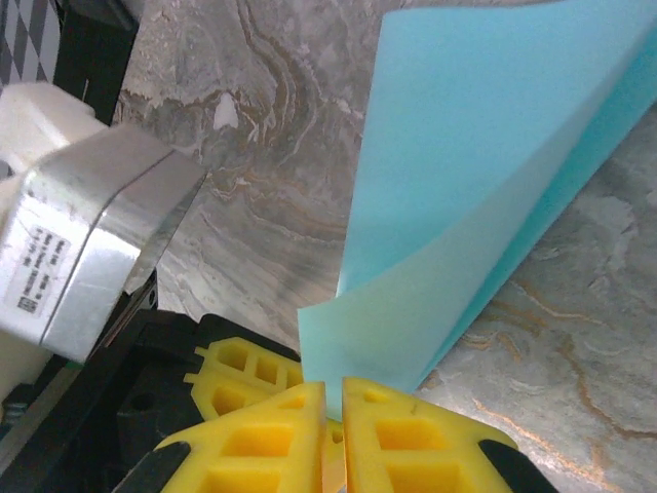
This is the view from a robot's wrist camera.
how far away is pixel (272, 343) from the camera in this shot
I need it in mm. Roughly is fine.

about 145mm

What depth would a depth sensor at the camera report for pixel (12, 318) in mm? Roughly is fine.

about 79mm

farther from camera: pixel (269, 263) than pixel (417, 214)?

yes

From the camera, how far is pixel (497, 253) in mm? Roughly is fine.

about 105mm

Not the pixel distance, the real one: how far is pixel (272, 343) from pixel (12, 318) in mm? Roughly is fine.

about 81mm

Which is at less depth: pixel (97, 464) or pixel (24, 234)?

pixel (24, 234)

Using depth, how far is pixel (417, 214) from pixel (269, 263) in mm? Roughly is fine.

about 77mm

